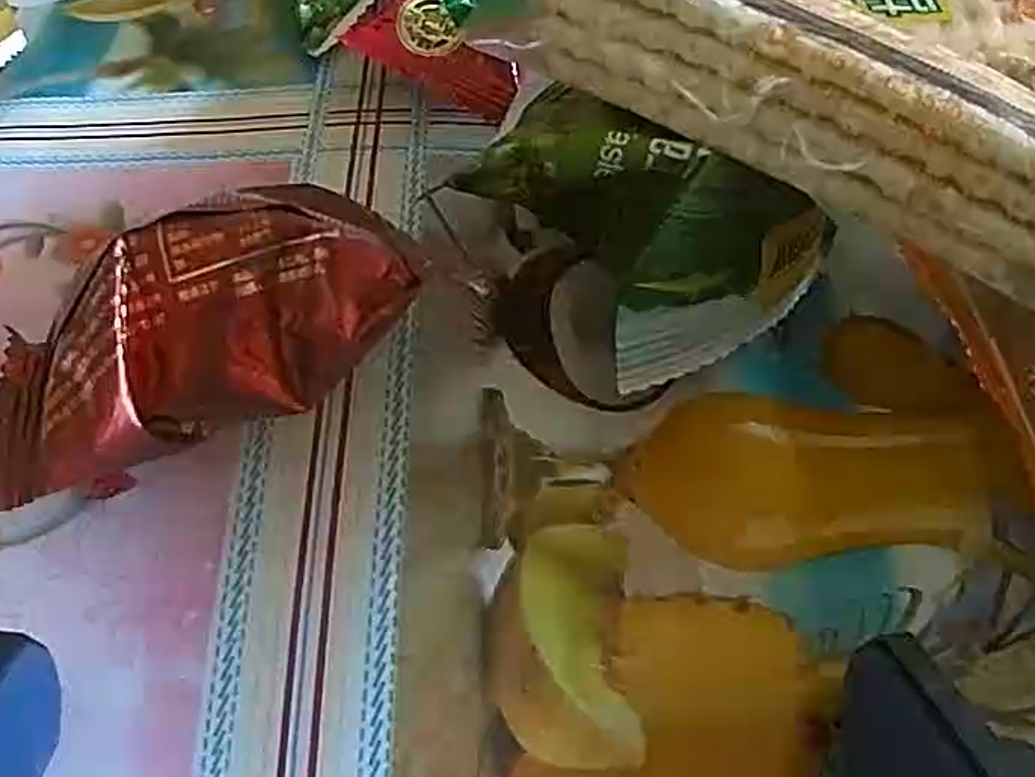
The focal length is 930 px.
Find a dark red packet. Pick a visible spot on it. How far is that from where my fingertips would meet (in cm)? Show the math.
Where the fingertips would meet: at (451, 610), depth ≈ 13.1 cm
Dark red packet: at (243, 302), depth ≈ 10.8 cm
Ahead = object depth - fingertip depth = 10.8 - 13.1 = -2.3 cm
Right of the fingertips ≈ -2.5 cm
Down from the fingertips ≈ -4.3 cm
Total distance = √(ahead² + right² + down²) = √((-2.3)² + (-2.5)² + (-4.3)²) = 5.5 cm
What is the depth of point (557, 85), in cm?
13.1
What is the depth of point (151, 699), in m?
0.111
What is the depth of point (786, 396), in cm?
13.9
